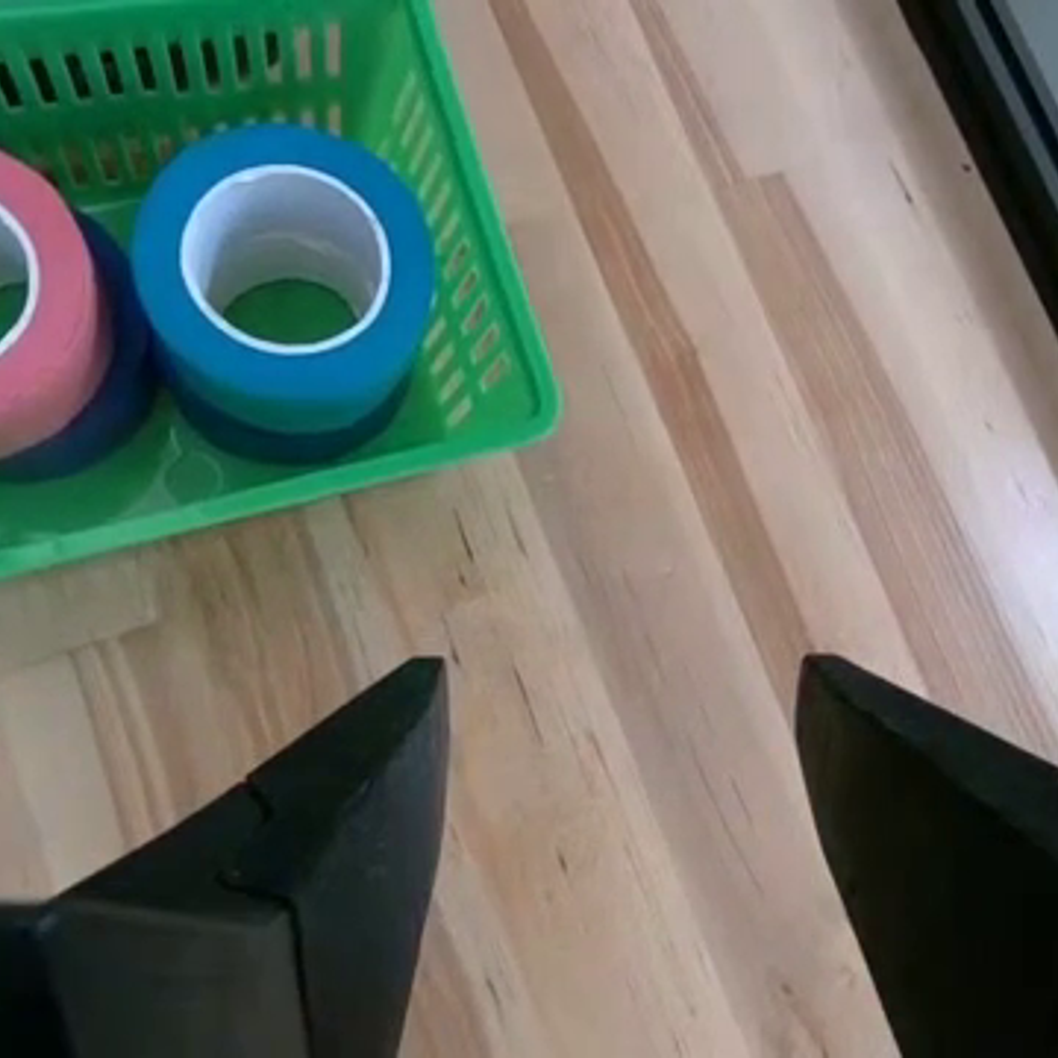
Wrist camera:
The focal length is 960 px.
- Can I get the width of the blue tape roll at (277, 204) in mm? Answer in JSON.
- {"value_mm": 57}
